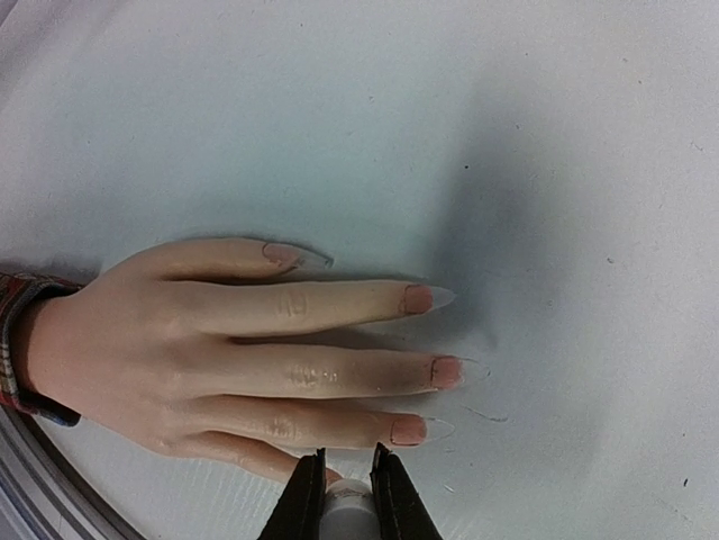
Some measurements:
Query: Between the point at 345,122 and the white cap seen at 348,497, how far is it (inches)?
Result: Straight line: 5.5 in.
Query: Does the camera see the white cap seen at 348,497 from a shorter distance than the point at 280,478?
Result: yep
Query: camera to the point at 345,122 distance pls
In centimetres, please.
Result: Around 15.8 cm.
